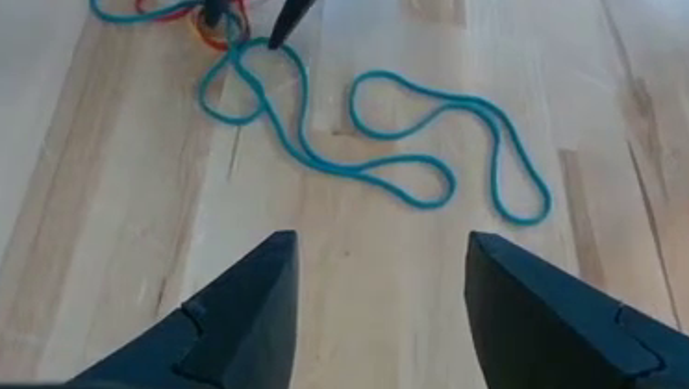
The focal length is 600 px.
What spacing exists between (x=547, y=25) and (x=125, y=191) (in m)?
0.267

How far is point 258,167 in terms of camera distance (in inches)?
10.97

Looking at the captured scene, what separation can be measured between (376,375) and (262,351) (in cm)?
17.6

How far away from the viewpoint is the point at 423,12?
1.162 ft

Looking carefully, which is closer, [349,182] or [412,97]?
[349,182]

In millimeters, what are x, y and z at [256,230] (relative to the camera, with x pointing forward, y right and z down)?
(263, -38, 15)

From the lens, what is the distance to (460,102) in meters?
0.323

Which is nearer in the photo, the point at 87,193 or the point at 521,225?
the point at 87,193

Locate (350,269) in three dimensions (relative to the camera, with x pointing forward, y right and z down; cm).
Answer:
(26.2, 0.3, 3.2)

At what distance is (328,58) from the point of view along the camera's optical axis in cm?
32.1

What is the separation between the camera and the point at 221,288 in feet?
0.267

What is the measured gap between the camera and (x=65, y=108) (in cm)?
27.4

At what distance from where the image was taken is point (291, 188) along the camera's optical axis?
0.906ft

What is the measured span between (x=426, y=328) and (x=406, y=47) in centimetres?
16.1

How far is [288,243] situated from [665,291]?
0.818 ft

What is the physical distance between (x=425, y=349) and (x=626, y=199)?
0.463 ft

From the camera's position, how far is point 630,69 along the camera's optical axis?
36.4 centimetres

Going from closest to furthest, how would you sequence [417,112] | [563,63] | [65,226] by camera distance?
1. [65,226]
2. [417,112]
3. [563,63]

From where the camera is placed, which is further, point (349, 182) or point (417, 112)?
point (417, 112)

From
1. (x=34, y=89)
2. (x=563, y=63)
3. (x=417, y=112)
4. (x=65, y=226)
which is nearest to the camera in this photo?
(x=65, y=226)

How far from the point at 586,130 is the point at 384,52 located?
118 millimetres

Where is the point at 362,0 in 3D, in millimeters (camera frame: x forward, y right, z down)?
(349, 10, -114)

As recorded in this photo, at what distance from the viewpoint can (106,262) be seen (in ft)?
0.796
